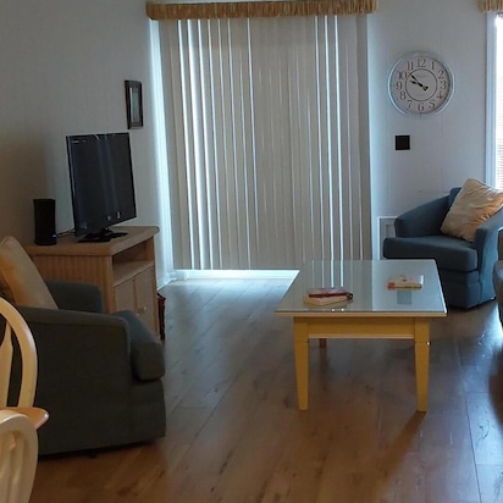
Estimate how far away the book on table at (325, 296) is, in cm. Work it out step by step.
Opposite edges: (303, 298), (352, 297)
True span ~ 23.3 cm
Span in the image = sqrt((352 - 303)**2 + (298 - 297)**2) = 49 px
Focal length ~ 830 px
Distance = focal length * true span / span in the image = 830 * 23.3 / 49 = 394.7 cm
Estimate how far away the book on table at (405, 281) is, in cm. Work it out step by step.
Opposite edges: (387, 282), (423, 282)
True span ~ 18.7 cm
Span in the image = 423 - 387 = 36 px
Distance = focal length * true span / span in the image = 830 * 18.7 / 36 = 431.1 cm
